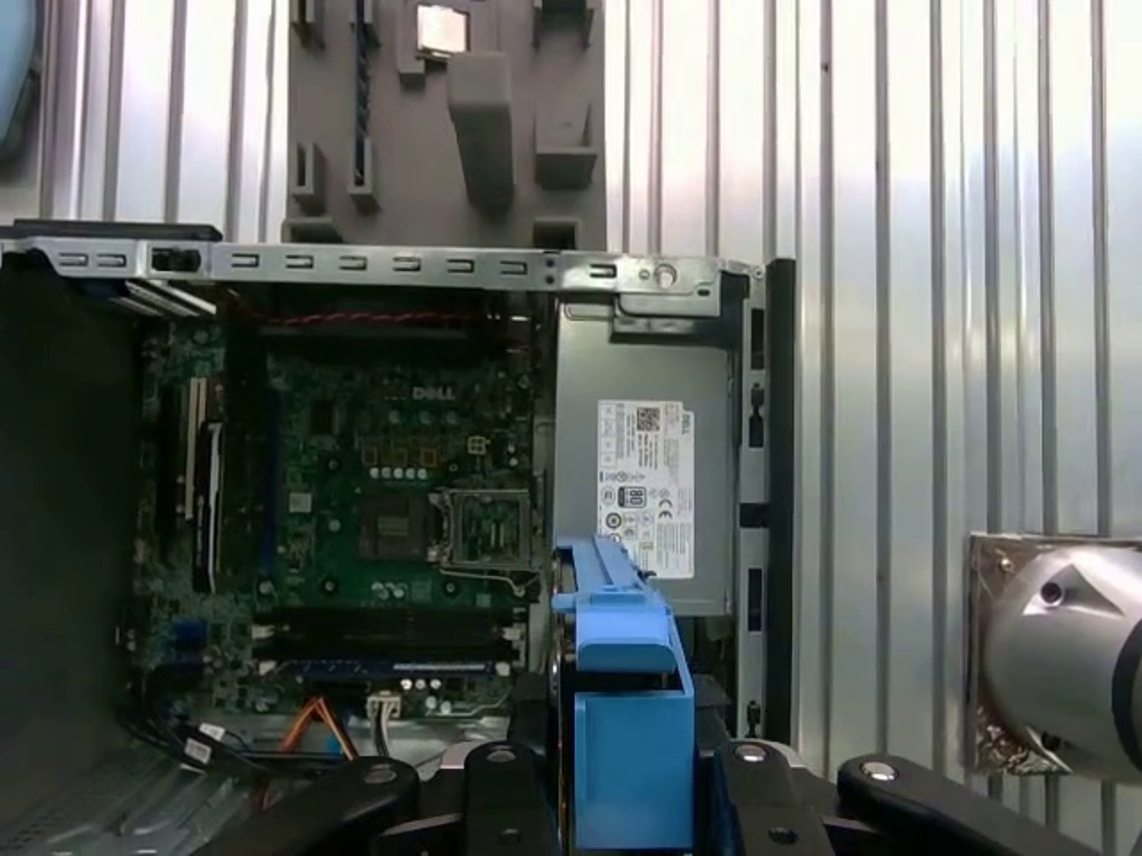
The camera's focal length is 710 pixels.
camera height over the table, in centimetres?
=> roughly 46.8 cm
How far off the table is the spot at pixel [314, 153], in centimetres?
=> roughly 2.9 cm
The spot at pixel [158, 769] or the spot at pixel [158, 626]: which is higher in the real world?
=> the spot at pixel [158, 769]
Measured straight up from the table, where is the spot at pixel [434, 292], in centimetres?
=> roughly 16.4 cm
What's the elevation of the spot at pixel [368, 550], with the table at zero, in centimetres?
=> roughly 2.2 cm
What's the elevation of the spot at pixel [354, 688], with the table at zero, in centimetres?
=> roughly 3.5 cm
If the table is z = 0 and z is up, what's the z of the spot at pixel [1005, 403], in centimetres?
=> roughly 0.0 cm
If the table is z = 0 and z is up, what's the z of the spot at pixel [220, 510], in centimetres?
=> roughly 9.1 cm
